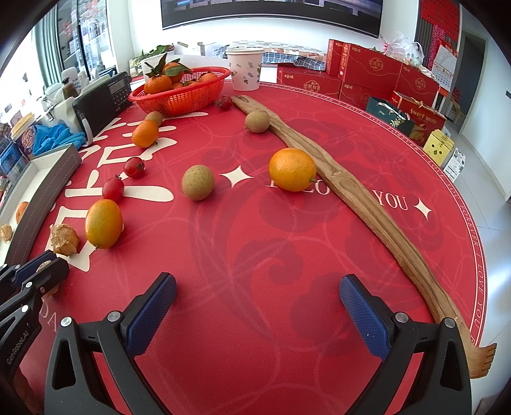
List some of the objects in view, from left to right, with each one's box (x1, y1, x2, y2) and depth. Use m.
red cherry tomato: [102, 176, 124, 202]; 0.141 m
red cherry tomato: [124, 157, 145, 178]; 0.160 m
red plastic basket: [128, 67, 231, 117]; 0.226 m
red cherry tomato: [215, 96, 233, 111]; 0.243 m
paper cup: [226, 48, 264, 91]; 0.267 m
wooden back scratcher: [232, 95, 497, 379]; 0.154 m
red gift box: [277, 64, 341, 99]; 1.012 m
red gift box: [339, 83, 389, 110]; 1.000 m

